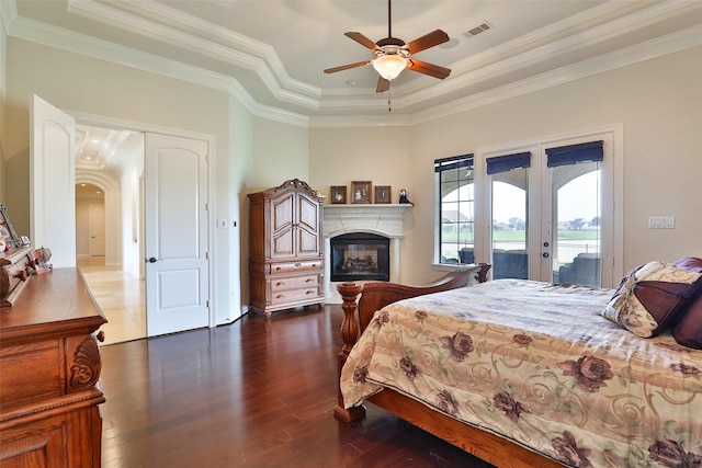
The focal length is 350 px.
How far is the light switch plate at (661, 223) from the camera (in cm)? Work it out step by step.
Endpoints: (648, 222), (674, 222)
Actual size: about 26.9 cm
Size in the image = 674 - 648 = 26 px
Depth = focal length * actual size / size in the image = 350 * 26.9 / 26 = 362.1 cm
